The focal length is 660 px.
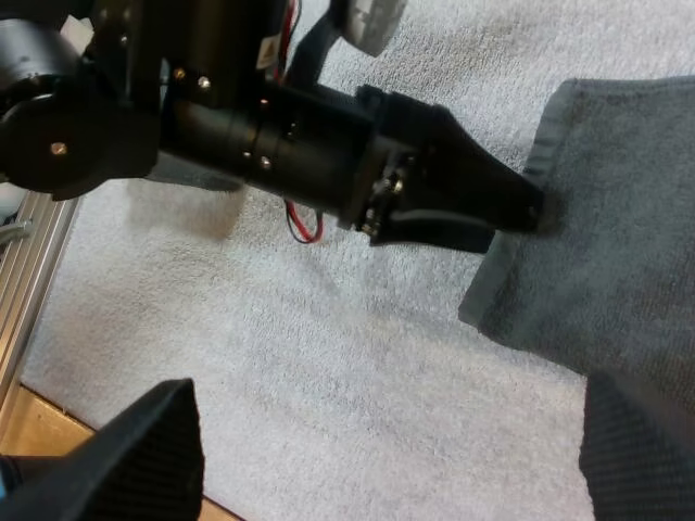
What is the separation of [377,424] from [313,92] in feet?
0.68

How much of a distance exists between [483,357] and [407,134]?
157 mm

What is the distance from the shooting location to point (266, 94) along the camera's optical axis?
0.980 ft

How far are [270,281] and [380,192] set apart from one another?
19.7cm

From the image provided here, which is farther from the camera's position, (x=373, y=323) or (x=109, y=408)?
(x=109, y=408)

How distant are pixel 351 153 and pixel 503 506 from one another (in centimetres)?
20.6

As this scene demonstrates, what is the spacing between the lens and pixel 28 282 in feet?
2.10

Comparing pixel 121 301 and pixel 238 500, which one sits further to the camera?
pixel 121 301

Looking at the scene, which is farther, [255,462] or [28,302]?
[28,302]

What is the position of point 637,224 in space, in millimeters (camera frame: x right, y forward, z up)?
(150, 353, 25)

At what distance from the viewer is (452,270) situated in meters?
0.41

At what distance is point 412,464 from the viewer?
1.289 feet

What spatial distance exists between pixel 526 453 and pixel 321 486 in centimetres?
13.6

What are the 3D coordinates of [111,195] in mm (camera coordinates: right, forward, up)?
(-226, 617, 69)

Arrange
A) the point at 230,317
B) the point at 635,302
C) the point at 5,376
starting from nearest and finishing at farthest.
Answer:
the point at 635,302, the point at 230,317, the point at 5,376

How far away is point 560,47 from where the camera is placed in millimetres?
405

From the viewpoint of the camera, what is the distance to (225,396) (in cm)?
48.3

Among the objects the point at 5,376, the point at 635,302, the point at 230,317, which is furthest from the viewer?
the point at 5,376

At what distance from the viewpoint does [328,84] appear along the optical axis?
0.50m

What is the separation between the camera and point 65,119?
27.2 cm

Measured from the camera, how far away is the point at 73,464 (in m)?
0.08

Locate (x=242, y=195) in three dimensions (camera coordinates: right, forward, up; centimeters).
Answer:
(-8.9, 52.4, 5.9)

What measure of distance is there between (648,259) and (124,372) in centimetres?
40.8
